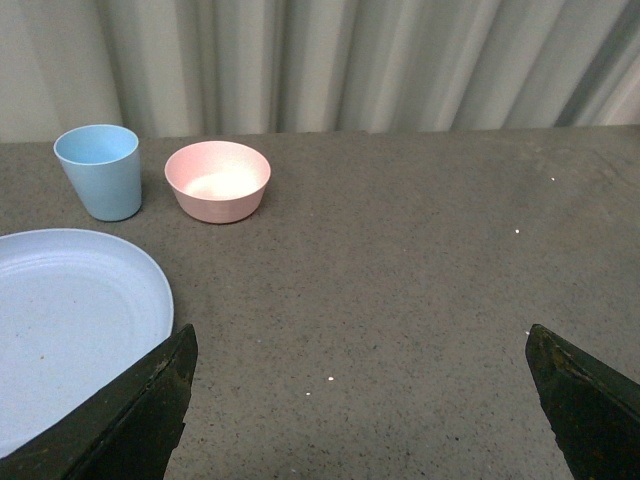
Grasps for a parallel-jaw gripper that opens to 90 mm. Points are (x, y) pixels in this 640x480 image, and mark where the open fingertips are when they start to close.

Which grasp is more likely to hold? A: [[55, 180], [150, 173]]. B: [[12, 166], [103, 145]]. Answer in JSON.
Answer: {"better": "A", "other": "slips"}

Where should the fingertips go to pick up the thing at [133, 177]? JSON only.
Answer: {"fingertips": [[55, 175], [148, 161]]}

